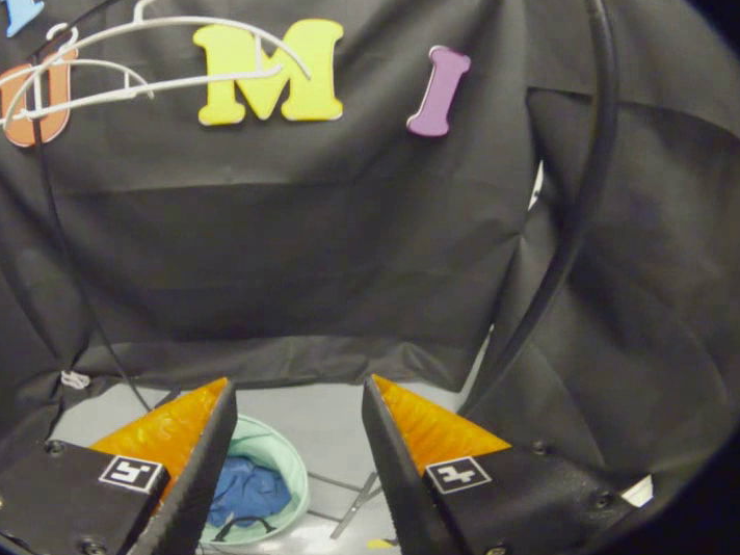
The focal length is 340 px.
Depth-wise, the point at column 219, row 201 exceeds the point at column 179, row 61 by 25.6 cm.
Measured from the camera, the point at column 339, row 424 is 112.4 cm away.
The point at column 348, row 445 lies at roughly 103.4 cm from the camera.
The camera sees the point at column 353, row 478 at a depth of 89.9 cm.
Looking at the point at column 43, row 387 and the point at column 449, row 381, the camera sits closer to the point at column 43, row 387.
